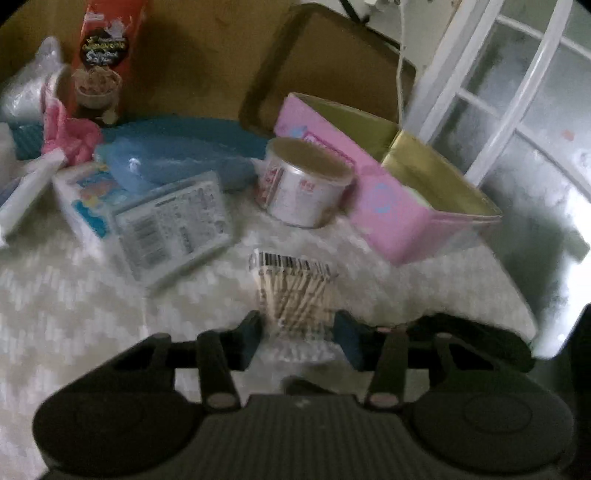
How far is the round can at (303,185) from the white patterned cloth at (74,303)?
191 millimeters

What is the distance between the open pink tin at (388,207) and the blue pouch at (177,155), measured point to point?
189 millimeters

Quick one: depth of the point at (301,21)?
360 millimeters

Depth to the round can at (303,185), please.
221 millimeters

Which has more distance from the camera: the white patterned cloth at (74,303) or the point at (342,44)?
The point at (342,44)

